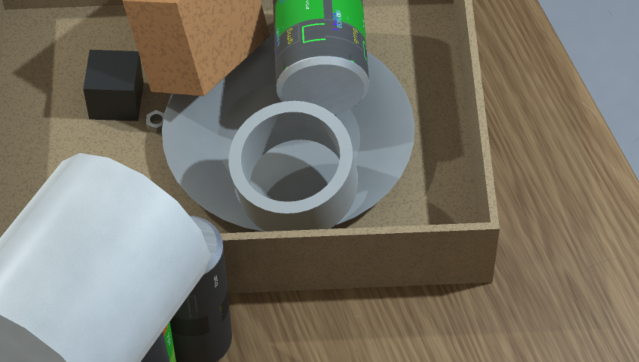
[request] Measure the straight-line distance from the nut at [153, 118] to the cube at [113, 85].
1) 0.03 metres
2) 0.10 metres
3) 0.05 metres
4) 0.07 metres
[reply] 3
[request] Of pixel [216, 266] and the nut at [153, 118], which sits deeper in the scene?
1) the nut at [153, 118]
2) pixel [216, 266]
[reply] 1
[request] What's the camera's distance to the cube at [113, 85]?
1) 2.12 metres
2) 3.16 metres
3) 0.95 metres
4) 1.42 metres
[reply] 4
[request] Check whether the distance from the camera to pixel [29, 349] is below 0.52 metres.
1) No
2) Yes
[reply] 1
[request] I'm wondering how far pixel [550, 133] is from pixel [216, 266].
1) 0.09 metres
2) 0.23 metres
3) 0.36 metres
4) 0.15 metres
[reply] 3
